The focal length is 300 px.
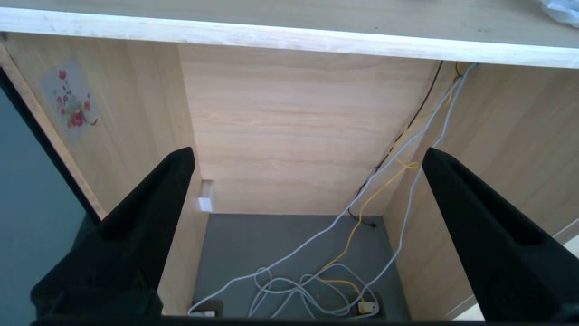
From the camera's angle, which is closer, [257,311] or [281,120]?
[281,120]

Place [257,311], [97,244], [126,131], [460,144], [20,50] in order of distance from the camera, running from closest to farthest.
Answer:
[97,244], [20,50], [126,131], [460,144], [257,311]

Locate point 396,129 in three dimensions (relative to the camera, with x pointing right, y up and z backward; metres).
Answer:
(0.326, 0.131, -0.935)

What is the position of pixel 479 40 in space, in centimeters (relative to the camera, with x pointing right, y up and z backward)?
(15.2, 10.8, -24.4)

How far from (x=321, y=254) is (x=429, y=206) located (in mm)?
421

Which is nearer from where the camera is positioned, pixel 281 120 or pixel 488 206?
pixel 488 206

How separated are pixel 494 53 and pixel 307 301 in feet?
3.149

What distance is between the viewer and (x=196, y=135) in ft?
2.903

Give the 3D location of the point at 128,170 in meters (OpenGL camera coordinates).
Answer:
(-0.268, 0.002, -0.490)

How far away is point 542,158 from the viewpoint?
58.5cm

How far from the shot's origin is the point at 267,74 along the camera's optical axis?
0.764 metres

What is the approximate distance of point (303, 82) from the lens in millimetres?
791

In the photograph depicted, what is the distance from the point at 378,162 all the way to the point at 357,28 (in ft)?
2.751

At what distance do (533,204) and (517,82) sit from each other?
0.838 ft

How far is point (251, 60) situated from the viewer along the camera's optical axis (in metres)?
0.732

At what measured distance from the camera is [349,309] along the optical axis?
1030 millimetres

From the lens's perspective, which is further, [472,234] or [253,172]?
[253,172]

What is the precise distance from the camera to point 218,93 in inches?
31.13

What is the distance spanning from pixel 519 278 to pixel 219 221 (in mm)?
1161

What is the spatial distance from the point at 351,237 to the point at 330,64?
689 millimetres

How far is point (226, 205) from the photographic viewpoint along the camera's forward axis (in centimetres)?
114.5

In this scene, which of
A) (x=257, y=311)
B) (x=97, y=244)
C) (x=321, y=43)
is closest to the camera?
(x=97, y=244)

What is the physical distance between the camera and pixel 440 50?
0.243 metres
